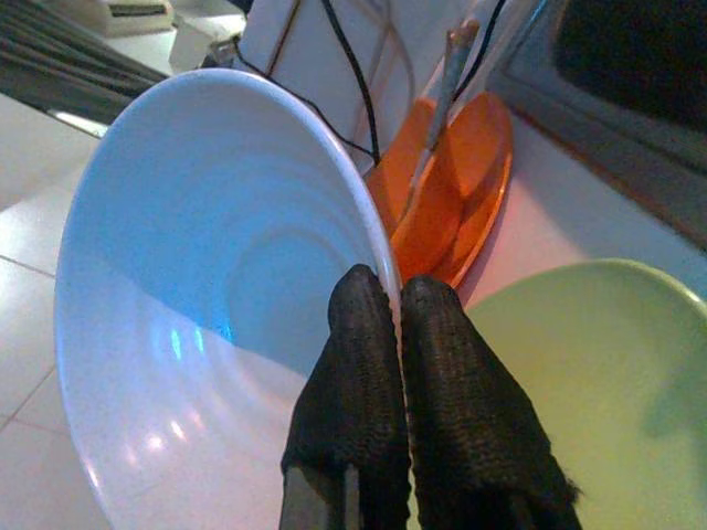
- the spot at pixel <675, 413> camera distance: 6 in
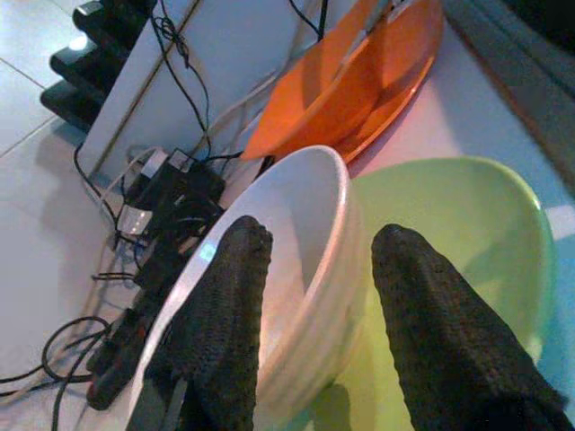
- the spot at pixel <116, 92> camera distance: 23 in
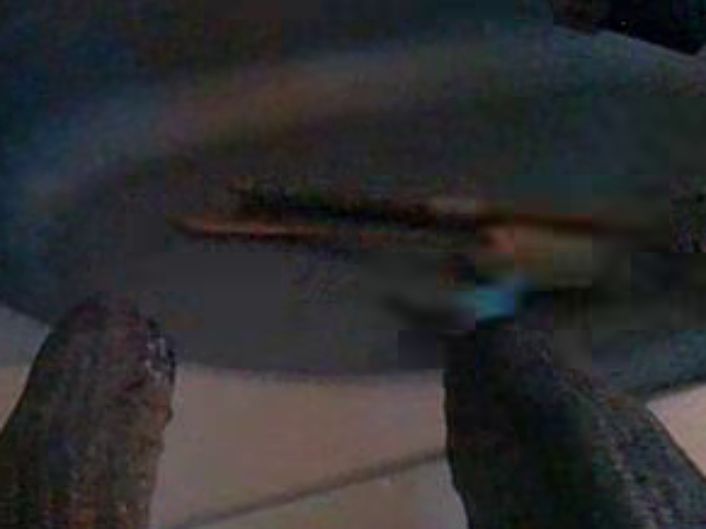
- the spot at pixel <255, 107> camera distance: 19 in
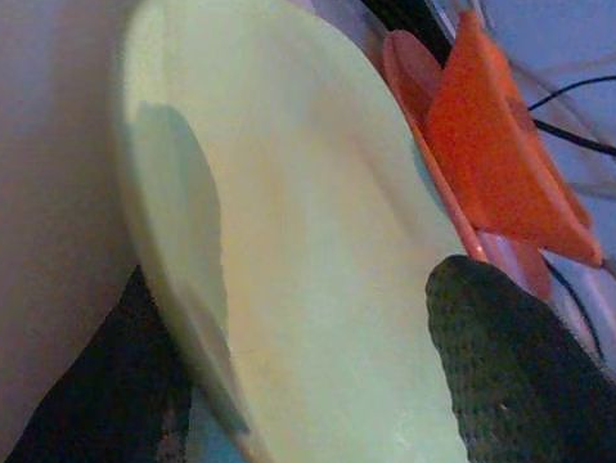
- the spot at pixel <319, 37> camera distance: 9 in
